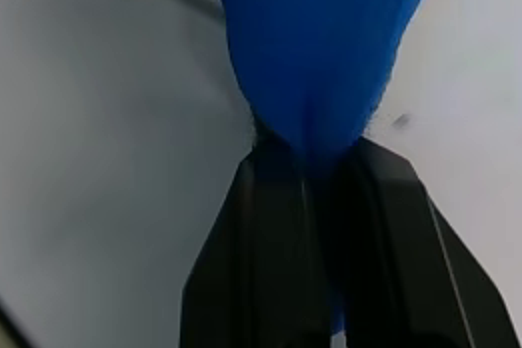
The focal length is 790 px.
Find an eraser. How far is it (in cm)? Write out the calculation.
Position in the image: (323, 23)
Edges: (226, 25), (402, 35)
Size in the image = sqrt((402 - 226)^2 + (35 - 25)^2) = 176 px
Physical size ≈ 2.8 cm
Distance from the camera = focal length * physical size / size in the image = 790 * 2.8 / 176 = 12.6 cm
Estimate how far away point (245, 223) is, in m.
0.10
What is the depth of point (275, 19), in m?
0.12
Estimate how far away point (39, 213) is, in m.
0.19
